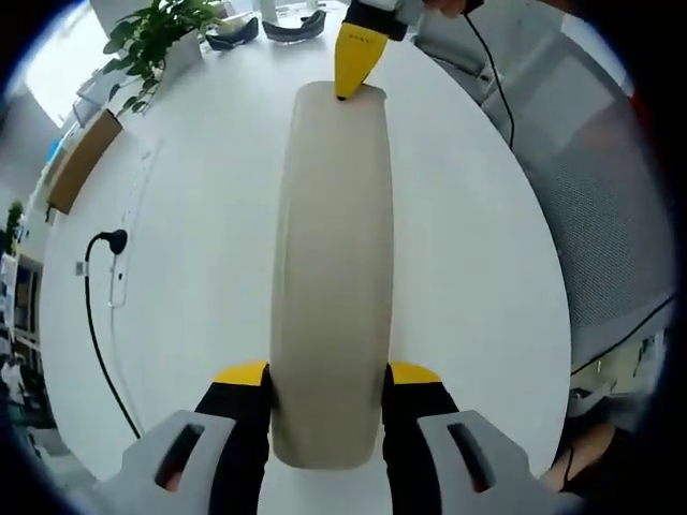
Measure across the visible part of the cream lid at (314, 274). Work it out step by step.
Physical size ≈ 5.5 cm
Endpoints: (272, 272), (391, 278)
Size in the image = sqrt((391 - 272)^2 + (278 - 272)^2) = 119 px
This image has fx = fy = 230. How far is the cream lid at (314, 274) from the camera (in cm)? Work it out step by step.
Distance = focal length * physical size / size in the image = 230 * 5.5 / 119 = 10.6 cm
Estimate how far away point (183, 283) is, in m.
0.195
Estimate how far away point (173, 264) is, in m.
0.202
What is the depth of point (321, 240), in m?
0.099
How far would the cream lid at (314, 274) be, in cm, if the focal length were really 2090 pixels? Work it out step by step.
Distance = focal length * physical size / size in the image = 2090 * 5.5 / 119 = 96.6 cm
